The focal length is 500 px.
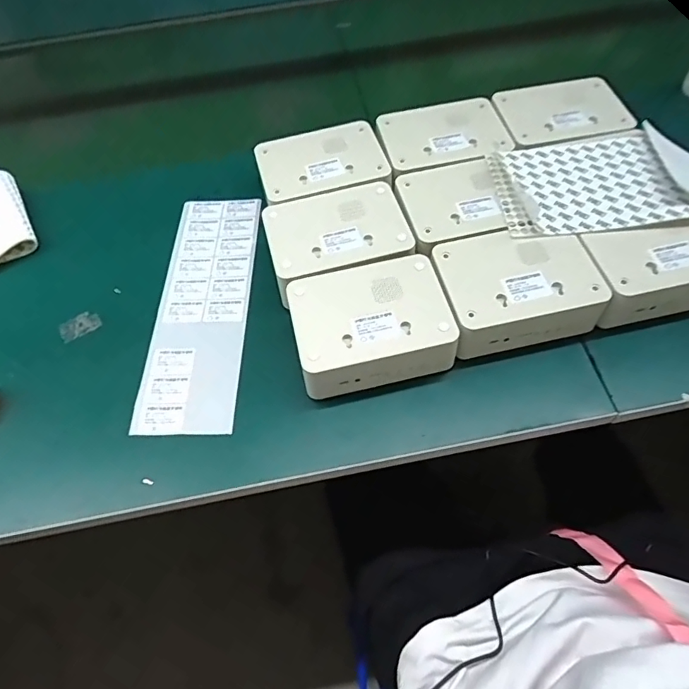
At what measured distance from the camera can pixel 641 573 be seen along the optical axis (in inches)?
19.50

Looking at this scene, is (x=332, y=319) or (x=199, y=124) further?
(x=199, y=124)

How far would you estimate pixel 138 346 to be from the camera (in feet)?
1.63

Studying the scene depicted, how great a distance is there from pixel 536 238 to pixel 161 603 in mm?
944

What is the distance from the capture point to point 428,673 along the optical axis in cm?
45.6

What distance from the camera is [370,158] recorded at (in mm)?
546

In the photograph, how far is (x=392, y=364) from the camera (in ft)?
1.41

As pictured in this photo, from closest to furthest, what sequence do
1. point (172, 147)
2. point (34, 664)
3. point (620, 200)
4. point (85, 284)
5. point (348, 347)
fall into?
point (348, 347)
point (620, 200)
point (85, 284)
point (172, 147)
point (34, 664)

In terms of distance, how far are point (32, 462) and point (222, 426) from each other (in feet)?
0.57

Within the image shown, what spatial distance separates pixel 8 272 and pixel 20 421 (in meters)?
0.19

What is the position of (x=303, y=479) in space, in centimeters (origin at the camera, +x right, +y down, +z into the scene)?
(-3.5, 11.5, 42.4)

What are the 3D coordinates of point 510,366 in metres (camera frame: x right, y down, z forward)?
(0.160, 0.021, 0.478)

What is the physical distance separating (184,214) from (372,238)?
243 millimetres

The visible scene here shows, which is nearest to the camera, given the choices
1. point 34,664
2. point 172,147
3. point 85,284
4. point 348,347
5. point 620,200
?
point 348,347

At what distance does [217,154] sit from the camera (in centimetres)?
61.4

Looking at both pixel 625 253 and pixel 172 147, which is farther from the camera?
pixel 172 147

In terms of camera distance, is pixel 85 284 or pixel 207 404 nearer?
pixel 207 404

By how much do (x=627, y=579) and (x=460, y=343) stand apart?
0.29 m

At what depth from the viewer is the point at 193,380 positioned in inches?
18.60

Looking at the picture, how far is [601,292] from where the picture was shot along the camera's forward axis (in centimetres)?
43.7

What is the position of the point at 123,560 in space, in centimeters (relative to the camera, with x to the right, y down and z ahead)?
(-42.4, 41.5, 95.9)

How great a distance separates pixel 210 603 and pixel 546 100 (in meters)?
1.02

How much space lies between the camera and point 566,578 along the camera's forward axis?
497 millimetres
